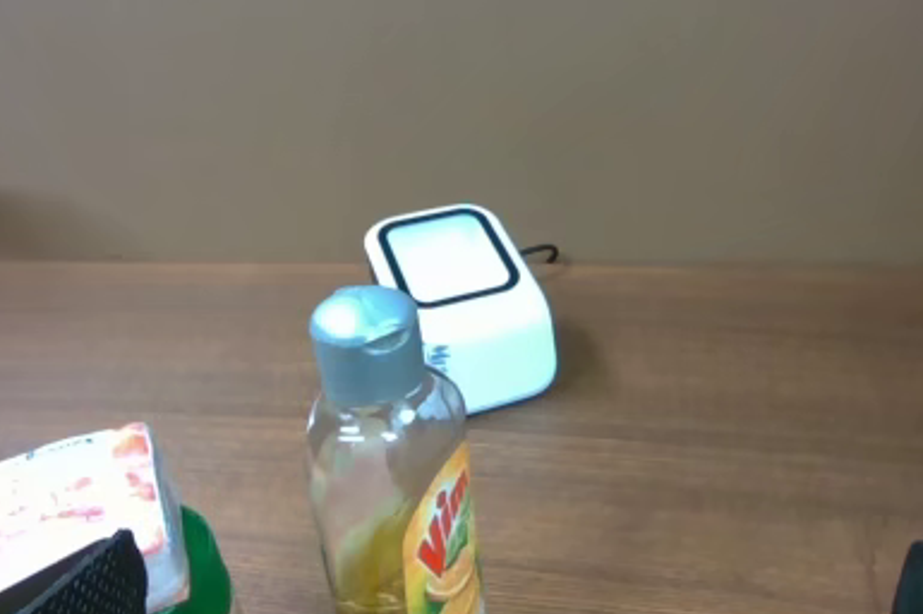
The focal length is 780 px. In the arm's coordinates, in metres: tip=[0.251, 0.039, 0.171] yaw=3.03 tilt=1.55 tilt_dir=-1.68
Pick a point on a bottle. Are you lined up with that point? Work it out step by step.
Bottle: pixel (391, 490)
Where the gripper would land if lowered vertically: below the image
Error right in the image ~ -0.043 m
Error up in the image ~ 0.110 m
Image right, in the arm's axes = (cos(yaw), sin(yaw)) = (cos(3.03), sin(3.03)) = (-0.994, 0.111)
Image up, in the arm's axes = (-sin(yaw), cos(yaw)) = (-0.111, -0.994)
Move = error right * image right + error up * image up = -0.043 * (-0.994, 0.111) + 0.110 * (-0.111, -0.994) = (0.031, -0.114) m
Goal = tip + move = (0.251, 0.039) + (0.031, -0.114) = (0.282, -0.075) m
Distance to move = sqrt(0.031**2 + (-0.114)**2) = 0.118 m
Lined up (within 0.02 m)? 0.118 >= 0.02, so no
